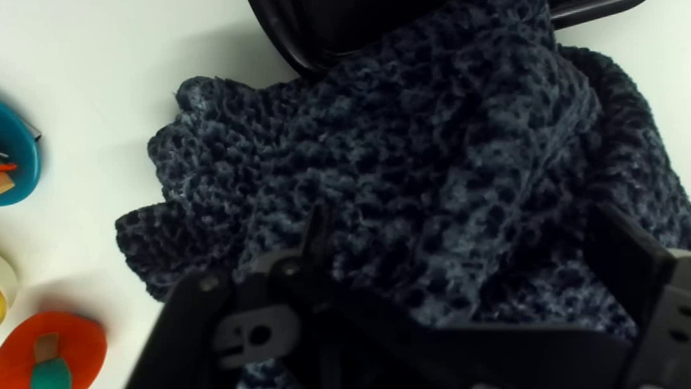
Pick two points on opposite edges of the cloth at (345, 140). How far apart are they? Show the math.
True size ≈ 26.9 cm
Edge pixels: (162, 129), (668, 160)
Size in the image = √((668 − 162)² + (160 − 129)²) = 507 px
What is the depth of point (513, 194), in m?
0.158
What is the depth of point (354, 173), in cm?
20.6
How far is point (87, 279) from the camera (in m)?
0.405
